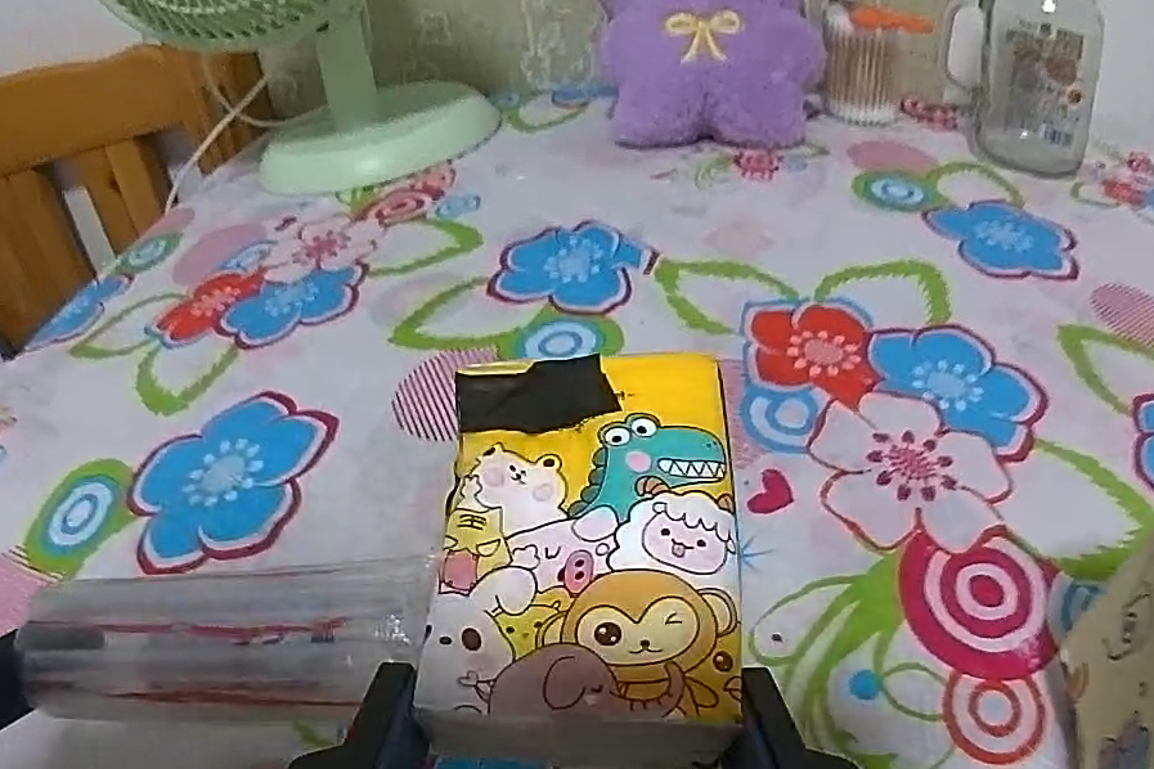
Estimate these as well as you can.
Q: If objects were handed over in order from the top of the image to the bottom, which of the purple plush toy or the yellow cartoon-animal tissue pack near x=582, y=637 would be handed over first?
A: The purple plush toy.
Q: In a Cartesian frame with y pointing up over the image, would subtracting the y of the purple plush toy from the y of the yellow cartoon-animal tissue pack give a positive or negative number?
A: Negative.
Q: If held right in front of the wrist camera, which would block less of the view, the purple plush toy or the yellow cartoon-animal tissue pack?
A: The yellow cartoon-animal tissue pack.
